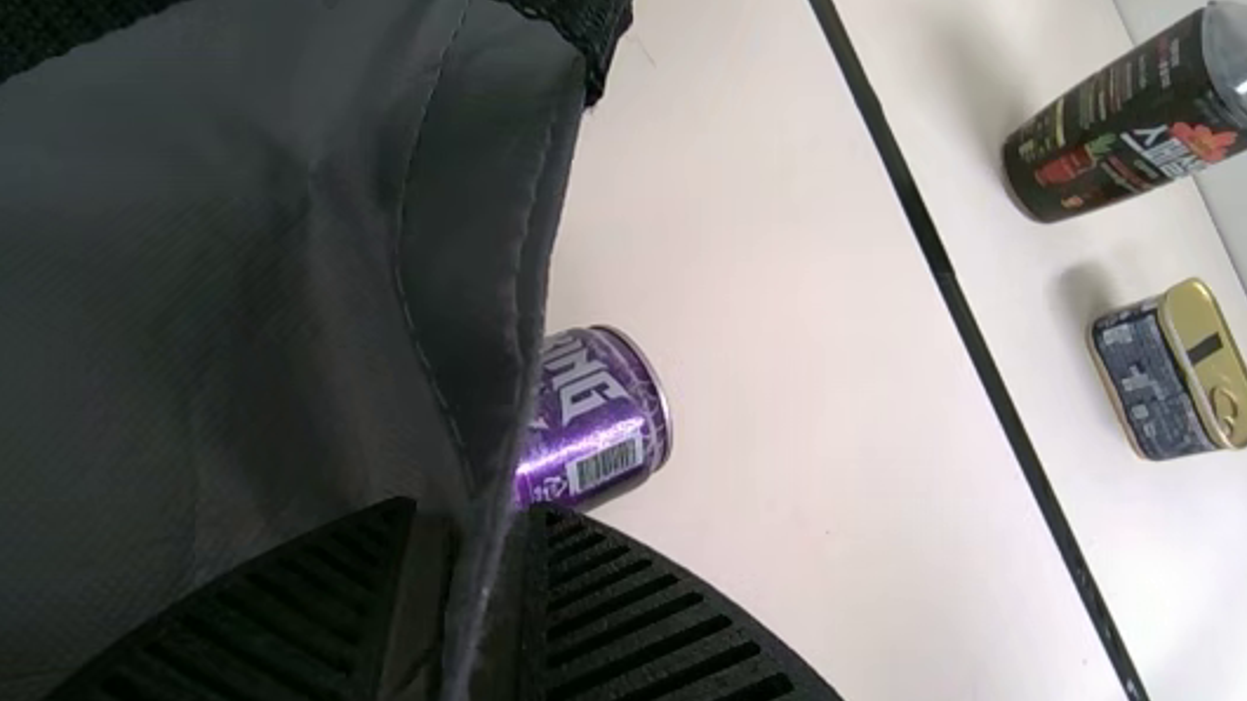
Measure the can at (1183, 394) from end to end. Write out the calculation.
Actual span ~ 8.9 cm
Edges: (1146, 302), (1206, 450)
Apparent span = sqrt((1206 - 1146)**2 + (450 - 302)**2) = 160 px
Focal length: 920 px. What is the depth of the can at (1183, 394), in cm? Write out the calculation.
Distance from the camera = focal length * actual span / apparent span = 920 * 8.9 / 160 = 51.2 cm
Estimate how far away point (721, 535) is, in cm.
38.8
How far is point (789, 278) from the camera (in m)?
0.439
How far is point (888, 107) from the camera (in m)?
0.505
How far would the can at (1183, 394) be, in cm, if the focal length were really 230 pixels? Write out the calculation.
Distance from the camera = focal length * actual span / apparent span = 230 * 8.9 / 160 = 12.8 cm
